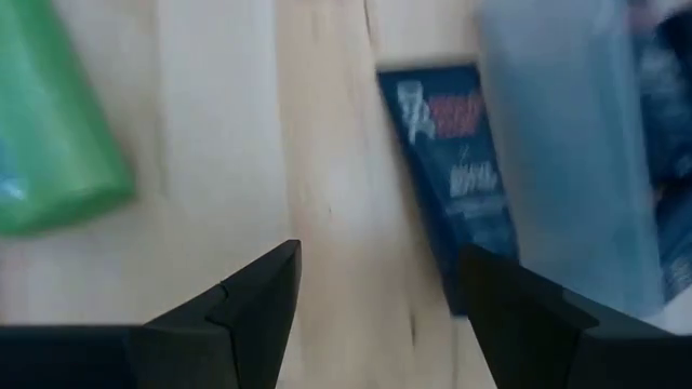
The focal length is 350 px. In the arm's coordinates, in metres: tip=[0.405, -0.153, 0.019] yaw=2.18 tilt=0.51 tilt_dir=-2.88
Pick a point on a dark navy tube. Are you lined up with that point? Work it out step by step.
Dark navy tube: pixel (454, 172)
Going straight down, the gripper lands at: (360, 252)
Offset right in the picture: about 0.031 m
Offset up in the picture: about 0.030 m
Picture right, in the arm's axes = (cos(yaw), sin(yaw)) = (cos(2.18), sin(2.18)) = (-0.572, 0.820)
Picture up, in the arm's axes = (-sin(yaw), cos(yaw)) = (-0.820, -0.572)
Move = offset right * picture right + offset up * picture up = 0.031 * (-0.572, 0.820) + 0.030 * (-0.820, -0.572) = (-0.042, 0.008) m
Goal = tip + move = (0.405, -0.153) + (-0.042, 0.008) = (0.363, -0.145) m
Length of the move = sqrt((-0.042)^2 + 0.008^2) = 0.043 m
Lined up (within 0.02 m)? 0.043 >= 0.02, so no
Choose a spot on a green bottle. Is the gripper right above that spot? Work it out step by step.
Green bottle: pixel (54, 141)
Going straight down, the gripper lands at: (360, 252)
Offset right in the picture: about -0.096 m
Offset up in the picture: about 0.033 m
Picture right, in the arm's axes = (cos(yaw), sin(yaw)) = (cos(2.18), sin(2.18)) = (-0.572, 0.820)
Picture up, in the arm's axes = (-sin(yaw), cos(yaw)) = (-0.820, -0.572)
Move = offset right * picture right + offset up * picture up = -0.096 * (-0.572, 0.820) + 0.033 * (-0.820, -0.572) = (0.028, -0.098) m
Goal = tip + move = (0.405, -0.153) + (0.028, -0.098) = (0.433, -0.251) m
Length of the move = sqrt(0.028^2 + (-0.098)^2) = 0.102 m
Lined up (within 0.02 m)? 0.102 >= 0.02, so no
